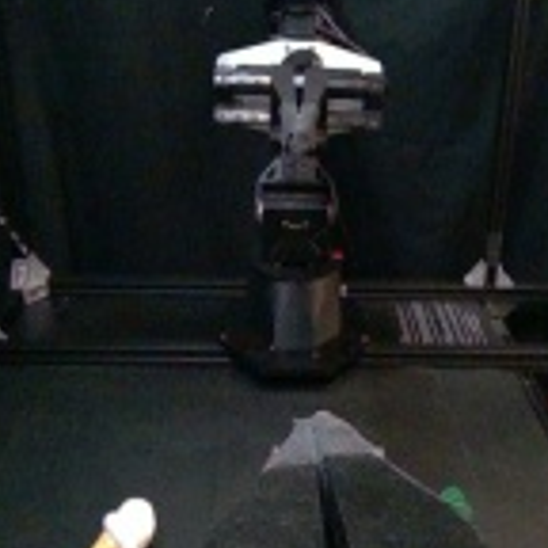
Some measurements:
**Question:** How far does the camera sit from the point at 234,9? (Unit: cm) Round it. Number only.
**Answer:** 98

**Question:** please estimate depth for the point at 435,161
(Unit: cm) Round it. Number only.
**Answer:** 102

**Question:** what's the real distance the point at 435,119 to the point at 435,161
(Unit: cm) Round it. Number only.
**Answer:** 5

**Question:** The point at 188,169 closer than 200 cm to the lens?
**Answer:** yes

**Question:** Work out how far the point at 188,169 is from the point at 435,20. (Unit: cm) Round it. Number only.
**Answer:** 45

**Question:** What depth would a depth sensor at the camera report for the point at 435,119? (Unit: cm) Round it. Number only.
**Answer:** 101

